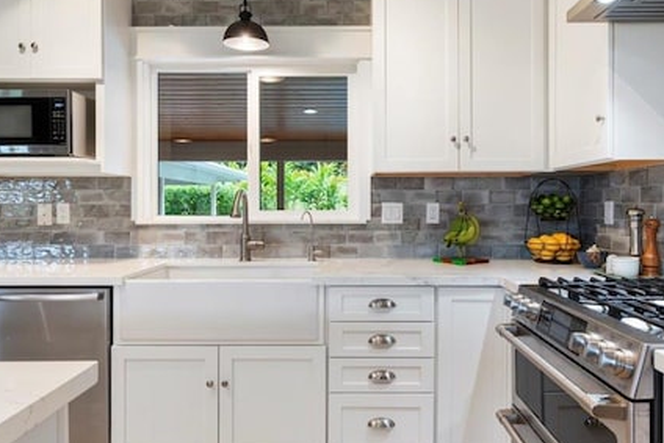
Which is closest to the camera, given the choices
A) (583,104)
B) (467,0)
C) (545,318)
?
(545,318)

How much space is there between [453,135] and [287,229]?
106 centimetres

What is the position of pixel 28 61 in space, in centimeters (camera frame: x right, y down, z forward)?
(-145, -77, 257)

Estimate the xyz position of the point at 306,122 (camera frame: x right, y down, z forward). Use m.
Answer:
(-0.14, -0.56, 2.98)

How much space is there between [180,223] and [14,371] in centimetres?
203

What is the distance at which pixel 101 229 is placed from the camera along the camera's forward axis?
2.96m

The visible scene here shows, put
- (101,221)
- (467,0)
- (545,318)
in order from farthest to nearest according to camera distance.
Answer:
(101,221)
(467,0)
(545,318)

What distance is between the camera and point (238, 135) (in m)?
3.01

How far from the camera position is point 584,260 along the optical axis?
246 centimetres

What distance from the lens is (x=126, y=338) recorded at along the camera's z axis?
2.32 m

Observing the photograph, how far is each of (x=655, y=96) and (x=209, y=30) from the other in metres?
2.22

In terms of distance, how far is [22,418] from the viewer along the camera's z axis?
0.80 meters

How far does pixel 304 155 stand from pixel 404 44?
86 cm

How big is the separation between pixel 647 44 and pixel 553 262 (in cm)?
112

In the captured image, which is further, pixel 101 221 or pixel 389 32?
pixel 101 221

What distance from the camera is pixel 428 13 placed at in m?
2.45

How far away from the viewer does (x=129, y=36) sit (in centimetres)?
288

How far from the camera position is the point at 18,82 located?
2.68 m

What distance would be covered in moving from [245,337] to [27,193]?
5.30 feet

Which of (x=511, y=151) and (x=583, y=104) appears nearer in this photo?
(x=583, y=104)

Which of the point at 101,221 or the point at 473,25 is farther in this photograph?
the point at 101,221

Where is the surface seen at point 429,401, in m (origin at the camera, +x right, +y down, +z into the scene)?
(0.42, 0.77, 2.25)

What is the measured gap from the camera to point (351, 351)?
2.26 m
